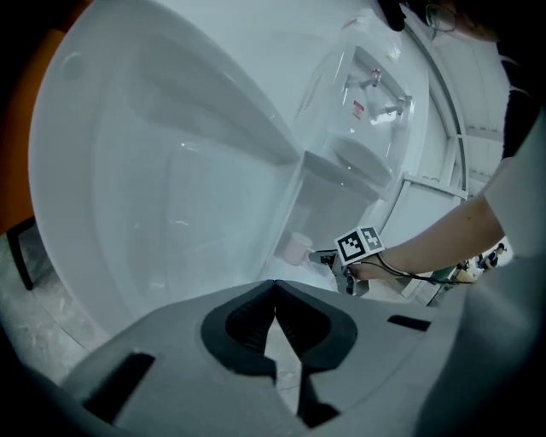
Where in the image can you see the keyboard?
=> I can't spot any keyboard.
cup visible? Yes or no?
=> yes
Say how far the spot at pixel (x=239, y=300) is from the spot at pixel (x=268, y=245). In centimetres, please.
=> 21.3 cm
